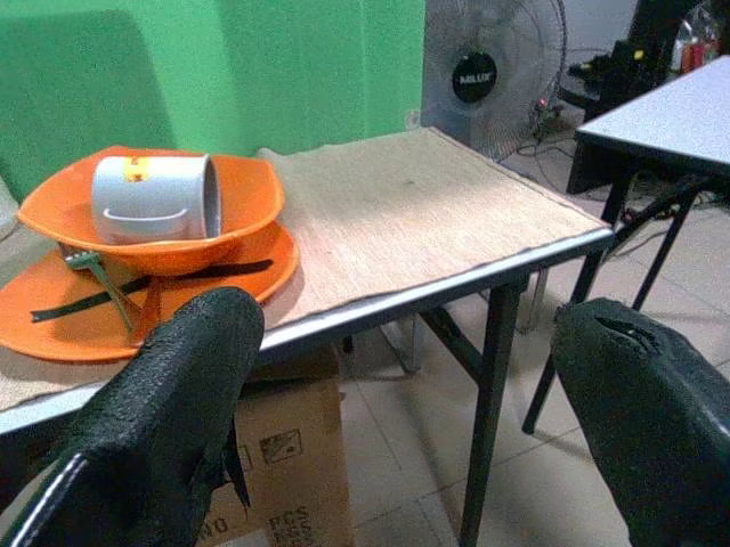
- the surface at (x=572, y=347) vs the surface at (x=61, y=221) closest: surface at (x=572, y=347)
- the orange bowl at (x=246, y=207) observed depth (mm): 405
